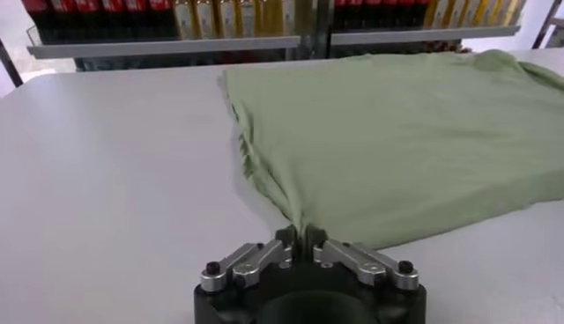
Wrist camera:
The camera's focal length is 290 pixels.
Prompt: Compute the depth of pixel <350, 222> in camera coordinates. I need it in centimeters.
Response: 26.0

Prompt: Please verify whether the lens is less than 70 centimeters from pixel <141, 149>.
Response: yep

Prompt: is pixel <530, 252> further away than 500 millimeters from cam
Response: nope

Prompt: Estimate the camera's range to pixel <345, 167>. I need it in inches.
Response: 11.8

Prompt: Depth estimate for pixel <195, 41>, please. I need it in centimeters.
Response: 99.2

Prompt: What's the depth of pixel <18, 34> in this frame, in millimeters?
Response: 1385

